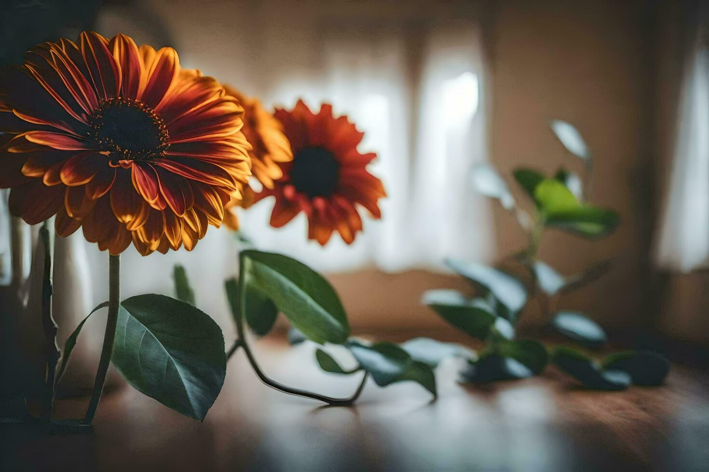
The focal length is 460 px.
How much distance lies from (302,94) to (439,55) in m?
0.35

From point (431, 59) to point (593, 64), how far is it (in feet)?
1.32

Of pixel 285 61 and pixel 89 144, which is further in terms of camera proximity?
pixel 285 61

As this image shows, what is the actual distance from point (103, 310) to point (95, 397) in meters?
0.11

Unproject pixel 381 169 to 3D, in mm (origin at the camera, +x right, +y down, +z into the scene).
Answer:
(68, -170, 1175)

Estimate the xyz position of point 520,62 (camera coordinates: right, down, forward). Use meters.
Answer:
(0.42, -0.44, 1.16)

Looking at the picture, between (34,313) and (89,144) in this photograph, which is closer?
(89,144)

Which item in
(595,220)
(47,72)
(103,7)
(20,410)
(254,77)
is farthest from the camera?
(254,77)

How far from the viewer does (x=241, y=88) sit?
3.59ft

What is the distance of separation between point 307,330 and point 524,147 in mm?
957

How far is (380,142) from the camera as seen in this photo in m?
1.16

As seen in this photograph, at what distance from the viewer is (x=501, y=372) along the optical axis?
580 millimetres

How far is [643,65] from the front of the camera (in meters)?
1.11

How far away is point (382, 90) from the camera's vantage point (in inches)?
45.4

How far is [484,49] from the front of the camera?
45.6 inches

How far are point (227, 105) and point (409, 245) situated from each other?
2.90ft

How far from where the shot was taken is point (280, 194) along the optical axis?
0.41m

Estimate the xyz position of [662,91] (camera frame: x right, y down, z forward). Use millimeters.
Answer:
(696, -327, 1040)

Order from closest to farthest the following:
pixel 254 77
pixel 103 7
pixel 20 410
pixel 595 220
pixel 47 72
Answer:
pixel 47 72 < pixel 20 410 < pixel 103 7 < pixel 595 220 < pixel 254 77

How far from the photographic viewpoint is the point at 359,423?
0.43m

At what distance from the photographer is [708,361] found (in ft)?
2.40

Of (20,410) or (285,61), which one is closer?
(20,410)

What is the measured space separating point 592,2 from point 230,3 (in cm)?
87
